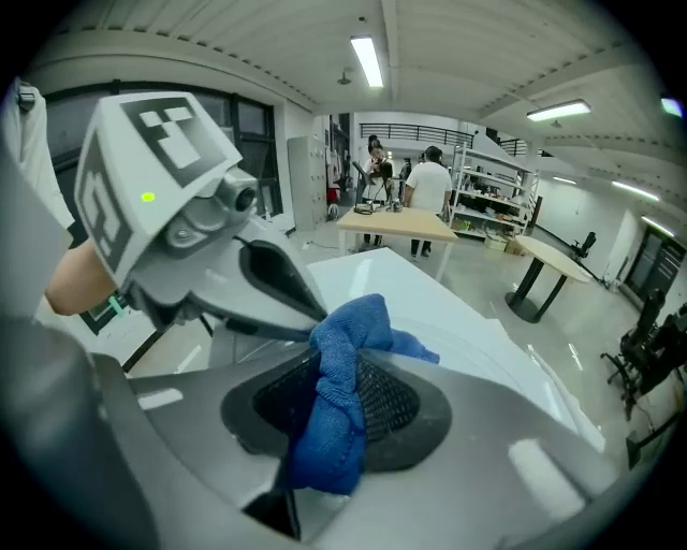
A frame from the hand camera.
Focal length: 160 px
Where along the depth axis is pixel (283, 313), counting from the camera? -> 0.10 m
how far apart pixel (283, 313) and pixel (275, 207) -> 3.57 m
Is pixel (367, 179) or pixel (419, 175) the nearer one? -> Pixel (367, 179)
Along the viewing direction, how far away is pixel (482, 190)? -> 2.52 m
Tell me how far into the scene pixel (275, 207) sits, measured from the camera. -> 3.12 m
